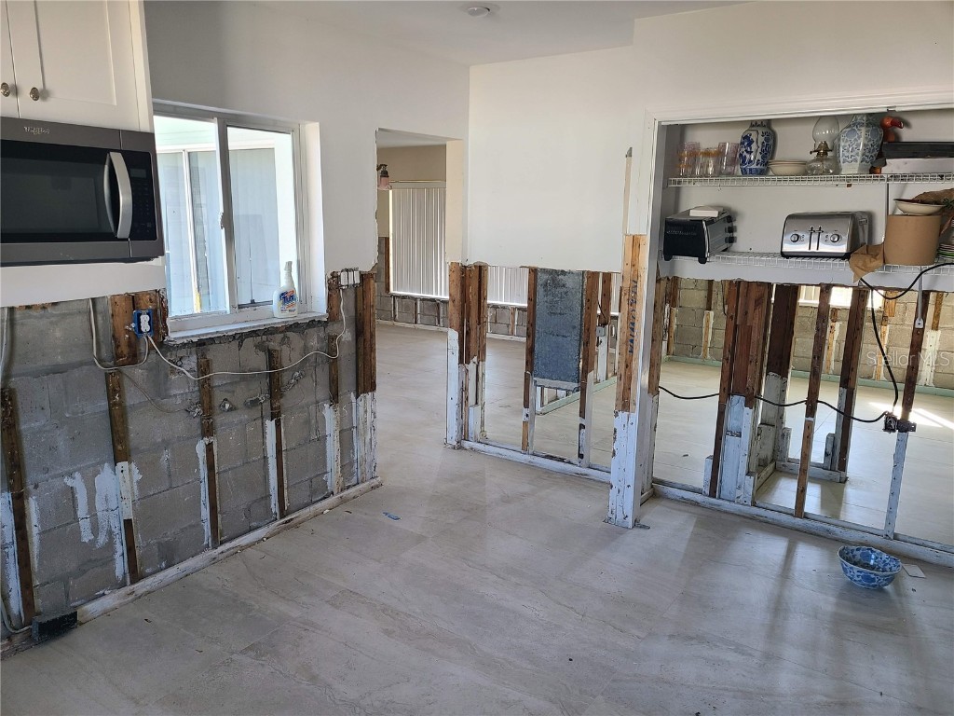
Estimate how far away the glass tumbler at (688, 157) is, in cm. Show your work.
Edges: (691, 141), (685, 177)
True span: about 17.9 cm
Apparent span = sqrt((691 - 685)^2 + (177 - 141)^2) = 36 px
Focal length: about 720 px
Distance from the camera = focal length * true span / apparent span = 720 * 17.9 / 36 = 358.0 cm
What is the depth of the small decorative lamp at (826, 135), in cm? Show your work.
Edges: (832, 115), (832, 151)
True span: about 16.3 cm
Apparent span = 151 - 115 = 36 px
Distance from the camera = focal length * true span / apparent span = 720 * 16.3 / 36 = 326.0 cm
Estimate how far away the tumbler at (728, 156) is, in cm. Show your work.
Edges: (729, 141), (727, 176)
True span: about 16.4 cm
Apparent span = sqrt((729 - 727)^2 + (176 - 141)^2) = 35 px
Distance from the camera = focal length * true span / apparent span = 720 * 16.4 / 35 = 337.4 cm
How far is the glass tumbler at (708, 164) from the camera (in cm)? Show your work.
Edges: (710, 148), (710, 177)
True span: about 14.3 cm
Apparent span = 177 - 148 = 29 px
Distance from the camera = focal length * true span / apparent span = 720 * 14.3 / 29 = 355.0 cm
